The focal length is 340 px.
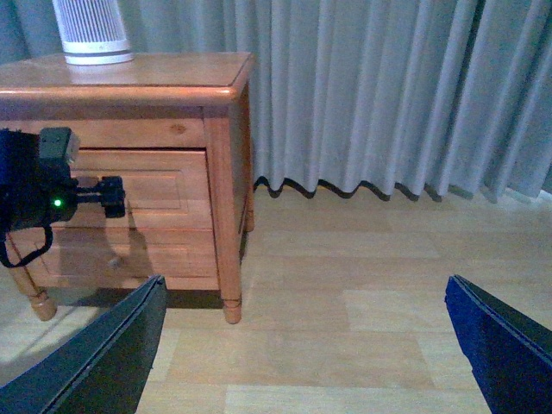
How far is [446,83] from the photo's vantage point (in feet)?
3.346

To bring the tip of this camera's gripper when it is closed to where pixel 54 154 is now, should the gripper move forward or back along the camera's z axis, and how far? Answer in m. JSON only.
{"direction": "forward", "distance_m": 0.251}

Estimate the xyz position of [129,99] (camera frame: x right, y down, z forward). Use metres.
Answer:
(-0.205, -0.156, 0.479)

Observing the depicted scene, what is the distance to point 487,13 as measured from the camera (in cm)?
91.7

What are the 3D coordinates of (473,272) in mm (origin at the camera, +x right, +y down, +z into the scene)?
(527, 165, 909)

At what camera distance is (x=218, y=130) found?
0.508m

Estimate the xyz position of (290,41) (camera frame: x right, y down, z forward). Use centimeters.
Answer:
(4.0, -48.9, 98.8)

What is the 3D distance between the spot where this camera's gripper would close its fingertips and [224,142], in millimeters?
445

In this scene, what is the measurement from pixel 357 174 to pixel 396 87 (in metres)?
0.307

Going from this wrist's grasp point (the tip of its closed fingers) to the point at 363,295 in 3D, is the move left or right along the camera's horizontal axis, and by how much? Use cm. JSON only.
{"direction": "right", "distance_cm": 20.5}

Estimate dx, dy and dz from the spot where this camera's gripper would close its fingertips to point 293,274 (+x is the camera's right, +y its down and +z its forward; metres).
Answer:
(0.037, 0.144, 0.798)

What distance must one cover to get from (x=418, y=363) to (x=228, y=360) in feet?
1.228

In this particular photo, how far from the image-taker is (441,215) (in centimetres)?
114.5

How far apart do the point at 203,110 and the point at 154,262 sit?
307mm

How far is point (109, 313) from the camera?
0.082 m

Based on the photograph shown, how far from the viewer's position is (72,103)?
48.3 cm

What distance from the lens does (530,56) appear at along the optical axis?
38.65 inches

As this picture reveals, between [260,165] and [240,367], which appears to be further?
[260,165]

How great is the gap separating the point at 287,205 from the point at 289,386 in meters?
0.664

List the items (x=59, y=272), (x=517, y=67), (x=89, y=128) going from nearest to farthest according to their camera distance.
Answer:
(x=89, y=128), (x=59, y=272), (x=517, y=67)

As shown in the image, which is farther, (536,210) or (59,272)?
(536,210)

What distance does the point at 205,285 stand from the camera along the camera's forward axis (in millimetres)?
673

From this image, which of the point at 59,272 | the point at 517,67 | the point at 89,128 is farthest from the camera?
the point at 517,67

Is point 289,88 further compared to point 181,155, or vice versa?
point 289,88

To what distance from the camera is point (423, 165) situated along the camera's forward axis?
3.883 feet

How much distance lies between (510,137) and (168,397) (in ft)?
4.061

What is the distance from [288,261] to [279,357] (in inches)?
11.93
